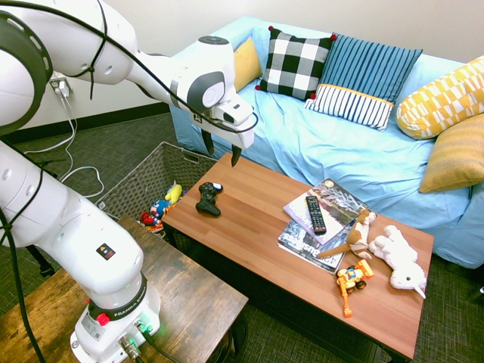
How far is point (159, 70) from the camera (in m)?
0.67
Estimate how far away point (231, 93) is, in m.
0.74
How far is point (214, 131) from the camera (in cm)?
84.8
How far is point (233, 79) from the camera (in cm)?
72.4
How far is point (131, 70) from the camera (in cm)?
45.3
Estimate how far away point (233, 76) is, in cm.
71.9
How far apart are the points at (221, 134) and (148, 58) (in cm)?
38.3
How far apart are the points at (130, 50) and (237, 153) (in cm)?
47.4
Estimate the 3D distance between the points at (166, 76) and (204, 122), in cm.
21.2
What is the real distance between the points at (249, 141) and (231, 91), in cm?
13.8
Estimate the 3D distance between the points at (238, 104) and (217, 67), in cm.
12.5
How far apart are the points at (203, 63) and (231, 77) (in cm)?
8.4
